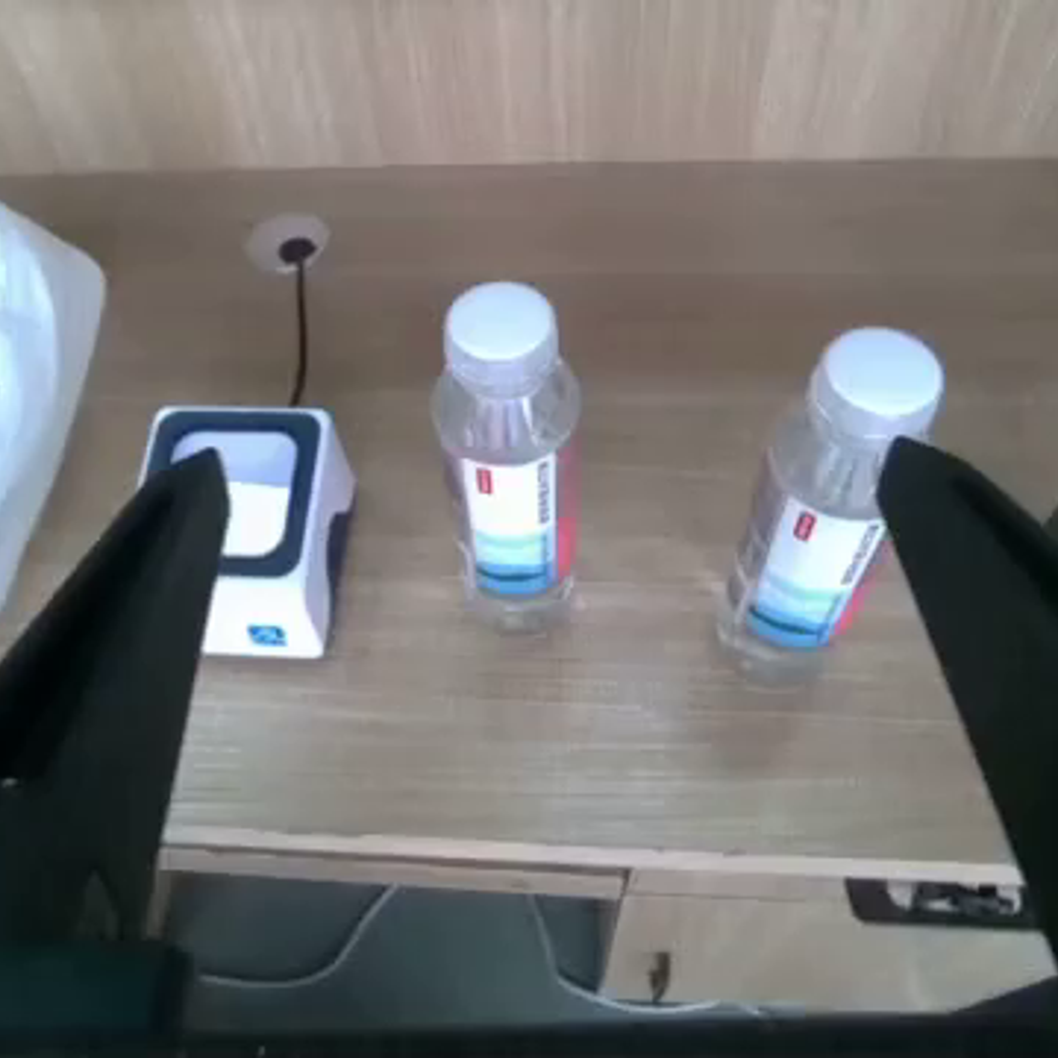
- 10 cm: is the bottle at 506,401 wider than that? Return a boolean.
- false
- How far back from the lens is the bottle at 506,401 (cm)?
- Around 36.1 cm.
